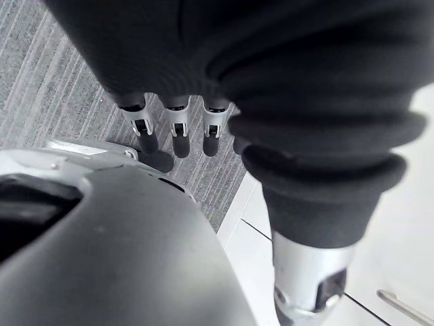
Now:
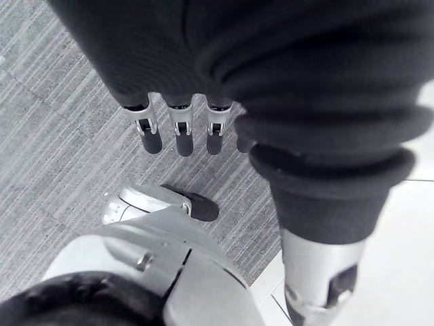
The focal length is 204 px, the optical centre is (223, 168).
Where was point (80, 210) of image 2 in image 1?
hidden
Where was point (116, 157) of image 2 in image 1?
[39, 122]
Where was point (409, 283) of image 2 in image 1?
hidden
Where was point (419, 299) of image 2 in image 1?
hidden
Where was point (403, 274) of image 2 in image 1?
hidden
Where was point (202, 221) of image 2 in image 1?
[160, 172]
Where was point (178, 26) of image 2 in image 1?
on the gripper
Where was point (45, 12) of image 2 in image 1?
out of view
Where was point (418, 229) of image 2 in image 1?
hidden
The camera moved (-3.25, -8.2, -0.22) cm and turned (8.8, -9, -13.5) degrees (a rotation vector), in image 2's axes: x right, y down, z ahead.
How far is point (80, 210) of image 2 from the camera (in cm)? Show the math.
Match in image 1: hidden, so can't triangulate
Depth by eye ≈ 54.6 cm
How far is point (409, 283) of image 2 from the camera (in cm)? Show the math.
Match in image 1: hidden, so can't triangulate
Depth by eye ≈ 32.8 cm
